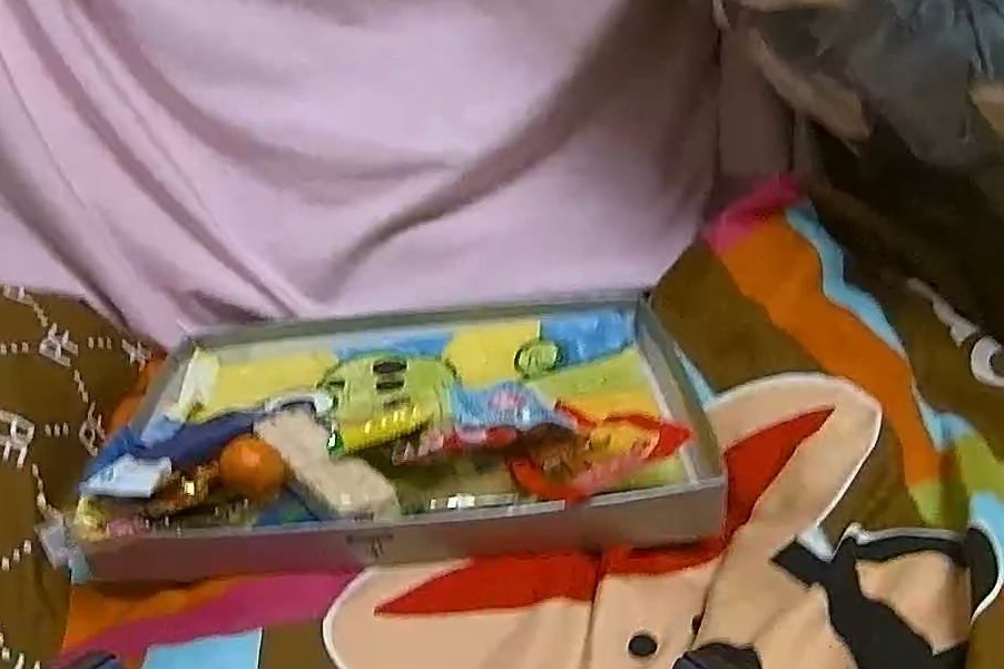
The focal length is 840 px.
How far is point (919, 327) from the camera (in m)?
0.469
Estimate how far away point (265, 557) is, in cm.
43.0
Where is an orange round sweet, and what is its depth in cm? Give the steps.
Pixel: (251, 466)
Edge pixels: (222, 452), (282, 482)
Size in pixels = sqrt((282 - 222)**2 + (482 - 452)**2) = 67 px
Physical size ~ 3.9 cm
Distance from the camera = focal length * physical size / size in pixels = 840 * 3.9 / 67 = 48.9 cm
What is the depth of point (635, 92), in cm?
63.8
